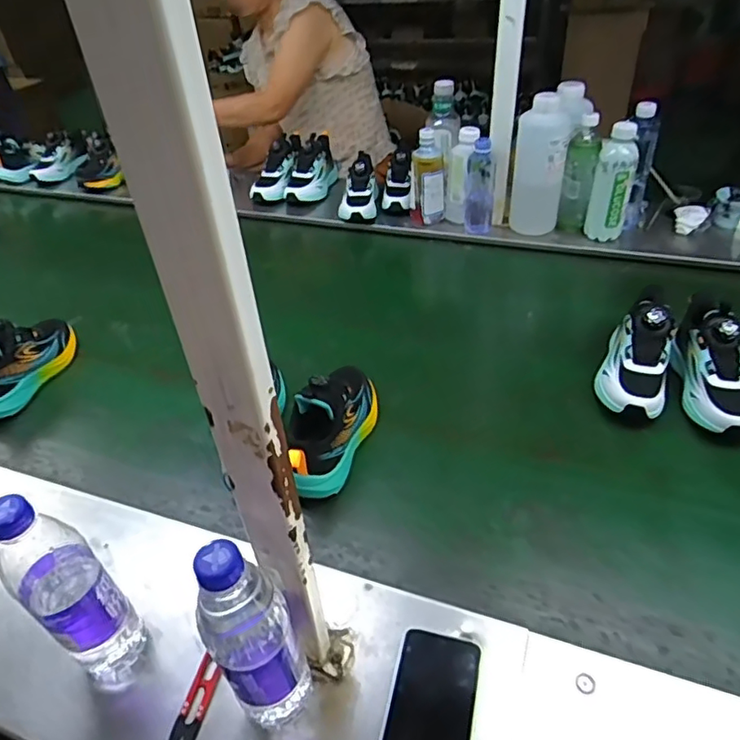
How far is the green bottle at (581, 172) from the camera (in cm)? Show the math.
Endpoints: (593, 111), (566, 232)
Actual size ≈ 24.8 cm
Size in the image = sqrt((593 - 566)^2 + (232 - 111)^2) = 124 px
Focal length ≈ 560 px
Depth = focal length * actual size / size in the image = 560 * 24.8 / 124 = 112.0 cm
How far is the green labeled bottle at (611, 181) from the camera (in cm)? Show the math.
Endpoints: (628, 119), (598, 242)
Actual size ≈ 24.7 cm
Size in the image = sqrt((628 - 598)^2 + (242 - 119)^2) = 127 px
Depth = focal length * actual size / size in the image = 560 * 24.7 / 127 = 108.9 cm
